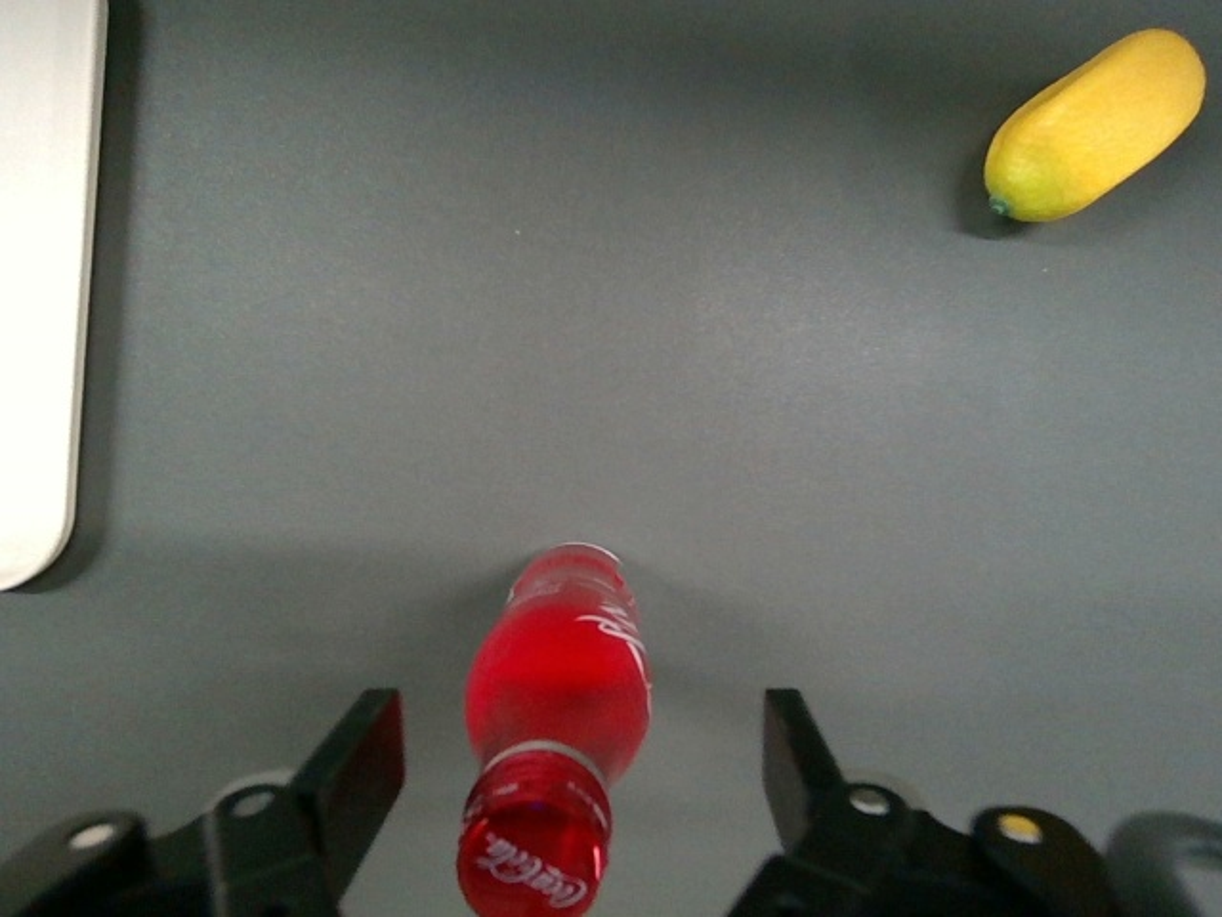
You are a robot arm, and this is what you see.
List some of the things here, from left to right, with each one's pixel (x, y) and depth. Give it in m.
white plastic tray: [50, 50]; 0.288 m
red coca-cola bottle: [558, 702]; 0.171 m
yellow mango: [1085, 134]; 0.266 m

